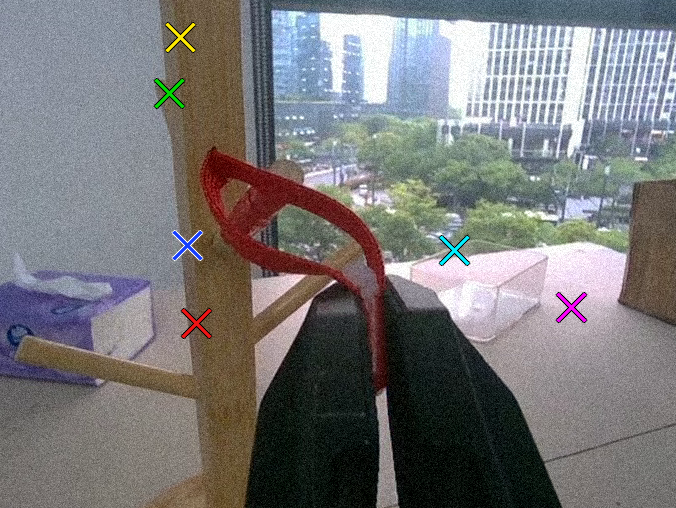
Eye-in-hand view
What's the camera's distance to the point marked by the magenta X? 0.56 m
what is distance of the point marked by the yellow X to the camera 0.14 m
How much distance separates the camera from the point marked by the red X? 0.17 m
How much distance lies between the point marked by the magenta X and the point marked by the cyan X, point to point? 0.15 m
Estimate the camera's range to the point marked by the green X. 0.16 m
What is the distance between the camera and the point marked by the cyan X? 0.57 m
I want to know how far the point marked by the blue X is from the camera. 0.16 m
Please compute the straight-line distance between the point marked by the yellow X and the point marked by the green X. 0.02 m
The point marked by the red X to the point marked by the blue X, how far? 0.03 m
